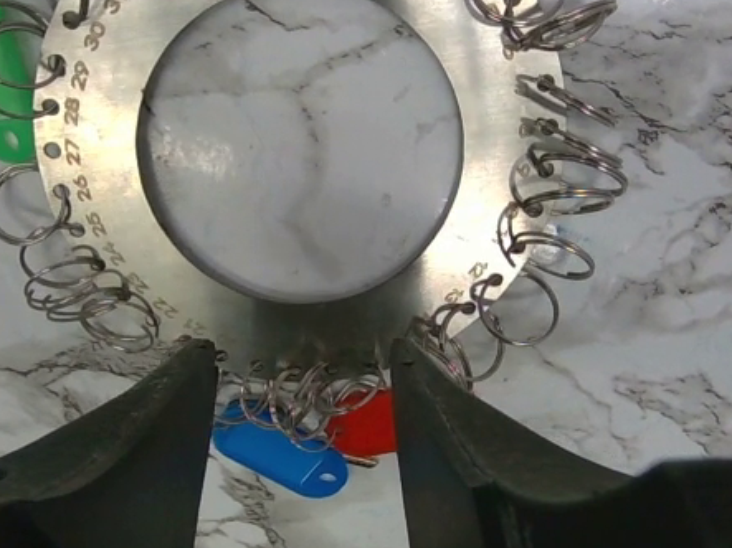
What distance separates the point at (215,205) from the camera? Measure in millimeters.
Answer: 181 mm.
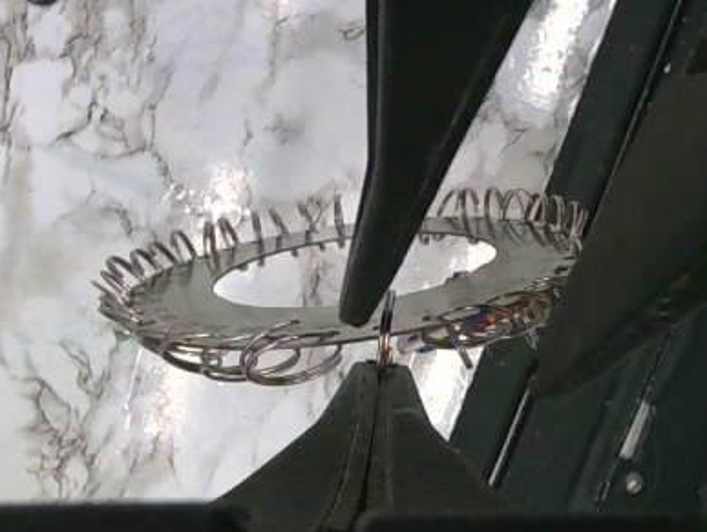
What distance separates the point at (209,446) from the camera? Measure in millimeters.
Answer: 405 mm.
